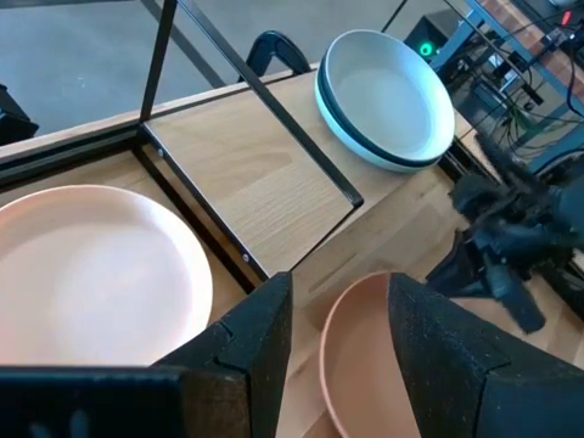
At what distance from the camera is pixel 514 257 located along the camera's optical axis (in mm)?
329

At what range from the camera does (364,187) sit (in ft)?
1.528

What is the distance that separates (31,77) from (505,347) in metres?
1.794

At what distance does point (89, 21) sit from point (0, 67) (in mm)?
470

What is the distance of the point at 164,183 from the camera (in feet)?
1.353

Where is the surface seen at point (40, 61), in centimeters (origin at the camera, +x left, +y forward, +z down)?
(94.7, 152.4, -59.5)

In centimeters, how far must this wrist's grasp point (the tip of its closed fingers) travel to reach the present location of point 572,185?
26.3

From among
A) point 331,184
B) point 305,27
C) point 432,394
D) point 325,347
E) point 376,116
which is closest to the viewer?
point 432,394

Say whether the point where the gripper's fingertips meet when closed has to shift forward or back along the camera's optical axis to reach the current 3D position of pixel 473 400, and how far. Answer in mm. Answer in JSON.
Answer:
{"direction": "back", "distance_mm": 47}

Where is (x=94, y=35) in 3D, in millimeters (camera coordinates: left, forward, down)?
(839, 1708, -779)

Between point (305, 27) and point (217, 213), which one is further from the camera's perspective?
point (305, 27)

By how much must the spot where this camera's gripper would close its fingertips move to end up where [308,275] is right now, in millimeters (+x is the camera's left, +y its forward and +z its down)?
(-3, 319, 41)

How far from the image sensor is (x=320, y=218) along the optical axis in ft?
1.353

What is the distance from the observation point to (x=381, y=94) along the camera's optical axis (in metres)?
0.514

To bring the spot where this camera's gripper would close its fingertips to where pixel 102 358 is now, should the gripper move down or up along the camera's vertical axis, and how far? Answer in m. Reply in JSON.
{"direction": "down", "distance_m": 0.088}

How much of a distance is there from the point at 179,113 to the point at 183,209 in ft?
0.322

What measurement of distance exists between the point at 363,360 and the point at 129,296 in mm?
233

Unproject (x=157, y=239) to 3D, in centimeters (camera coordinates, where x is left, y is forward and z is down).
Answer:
(12.6, 37.5, 1.9)

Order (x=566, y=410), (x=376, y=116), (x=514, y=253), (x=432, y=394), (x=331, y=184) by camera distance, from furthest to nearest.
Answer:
(x=376, y=116), (x=331, y=184), (x=514, y=253), (x=432, y=394), (x=566, y=410)

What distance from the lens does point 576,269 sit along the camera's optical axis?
2.025 ft

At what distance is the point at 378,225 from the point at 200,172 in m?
0.247

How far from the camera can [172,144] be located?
38.4cm

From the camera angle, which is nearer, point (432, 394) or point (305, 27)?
point (432, 394)

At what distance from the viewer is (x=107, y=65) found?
1.650 m

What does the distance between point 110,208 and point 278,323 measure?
1.086ft

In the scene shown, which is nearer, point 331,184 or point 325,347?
point 325,347

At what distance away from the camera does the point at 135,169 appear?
1.337 ft
